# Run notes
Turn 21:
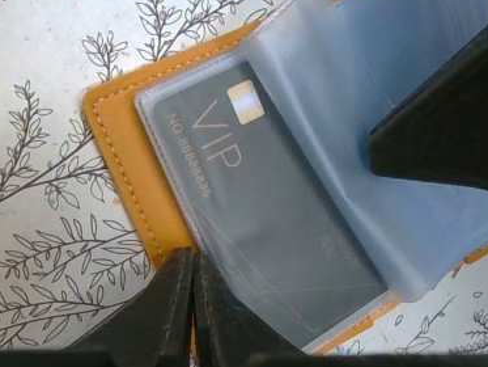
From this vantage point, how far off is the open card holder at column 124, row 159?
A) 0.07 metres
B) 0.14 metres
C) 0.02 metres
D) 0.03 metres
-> B)
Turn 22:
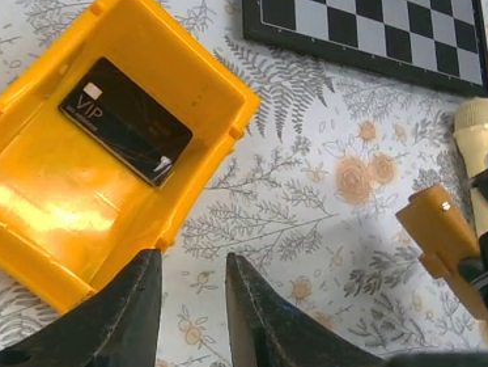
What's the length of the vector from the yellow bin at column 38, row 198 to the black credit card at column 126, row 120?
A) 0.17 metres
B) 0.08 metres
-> B)
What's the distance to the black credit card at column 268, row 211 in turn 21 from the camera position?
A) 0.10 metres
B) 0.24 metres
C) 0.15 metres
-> C)
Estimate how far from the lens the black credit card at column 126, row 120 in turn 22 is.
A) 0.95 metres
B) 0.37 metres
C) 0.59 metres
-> B)
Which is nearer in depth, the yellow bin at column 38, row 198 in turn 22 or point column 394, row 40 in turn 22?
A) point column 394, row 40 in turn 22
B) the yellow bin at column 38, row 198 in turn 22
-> B)
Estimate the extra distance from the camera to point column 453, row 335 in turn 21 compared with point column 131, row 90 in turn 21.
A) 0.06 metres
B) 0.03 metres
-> A)
